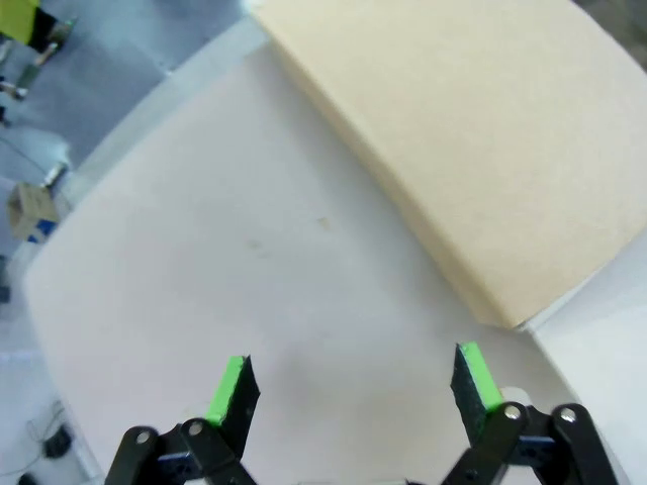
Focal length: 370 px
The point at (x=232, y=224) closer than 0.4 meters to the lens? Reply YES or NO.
YES
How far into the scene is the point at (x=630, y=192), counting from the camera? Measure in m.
0.113
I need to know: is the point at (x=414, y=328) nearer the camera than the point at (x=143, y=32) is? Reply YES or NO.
YES
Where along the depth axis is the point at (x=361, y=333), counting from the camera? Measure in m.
0.267
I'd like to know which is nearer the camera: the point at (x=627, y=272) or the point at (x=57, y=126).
point at (x=627, y=272)
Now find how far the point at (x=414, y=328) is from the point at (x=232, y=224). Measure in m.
0.169
